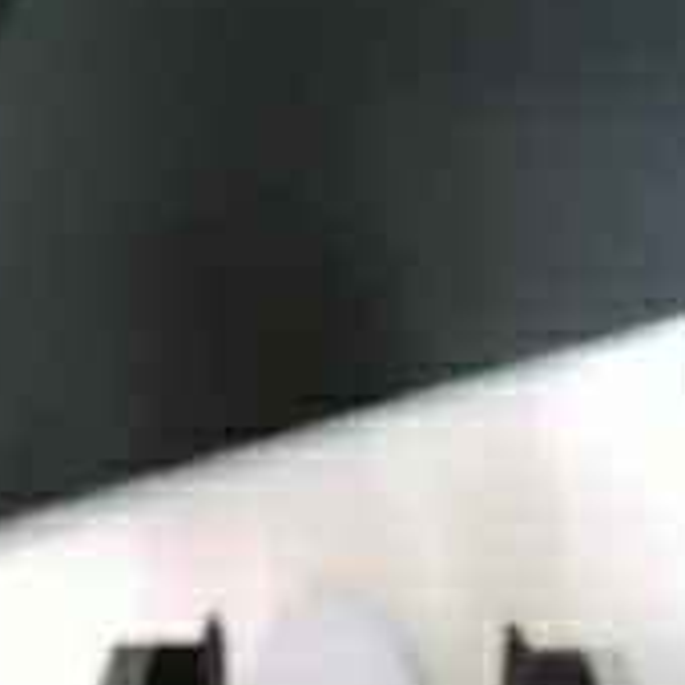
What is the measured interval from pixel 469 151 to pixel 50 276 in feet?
0.480

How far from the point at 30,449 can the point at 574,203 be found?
19.4 centimetres

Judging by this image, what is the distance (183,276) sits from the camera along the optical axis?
0.219 meters

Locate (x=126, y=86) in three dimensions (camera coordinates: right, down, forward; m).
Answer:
(-0.073, -0.049, 0.216)

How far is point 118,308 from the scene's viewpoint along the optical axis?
21.8cm

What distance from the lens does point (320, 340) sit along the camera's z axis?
0.221m

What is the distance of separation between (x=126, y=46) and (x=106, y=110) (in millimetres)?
14

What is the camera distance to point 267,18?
21.8 centimetres

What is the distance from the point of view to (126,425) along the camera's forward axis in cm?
21.9

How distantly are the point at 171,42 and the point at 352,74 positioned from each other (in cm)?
6.2

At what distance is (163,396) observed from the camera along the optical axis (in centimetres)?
21.9

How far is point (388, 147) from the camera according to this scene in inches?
8.70

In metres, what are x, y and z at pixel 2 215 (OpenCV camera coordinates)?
(-0.116, -0.024, 0.215)

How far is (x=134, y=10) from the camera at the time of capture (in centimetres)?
21.5

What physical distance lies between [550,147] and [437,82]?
41 mm

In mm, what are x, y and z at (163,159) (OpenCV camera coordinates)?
(-61, -35, 217)

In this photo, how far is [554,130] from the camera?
0.733 feet

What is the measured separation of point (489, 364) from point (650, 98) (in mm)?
76
